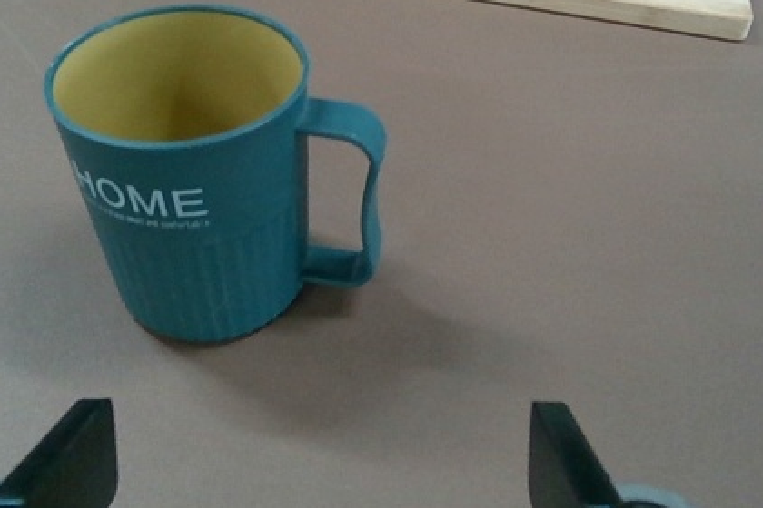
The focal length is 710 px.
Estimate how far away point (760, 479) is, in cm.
22.4
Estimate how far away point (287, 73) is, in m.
0.244
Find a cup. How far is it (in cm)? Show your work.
Location: (186, 113)
Opposite edges: (173, 8), (288, 306)
Apparent size = sqrt((288 - 173)^2 + (306 - 8)^2) = 319 px
Physical size ≈ 11.7 cm
Depth = focal length * physical size / apparent size = 710 * 11.7 / 319 = 26.0 cm
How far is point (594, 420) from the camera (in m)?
0.240
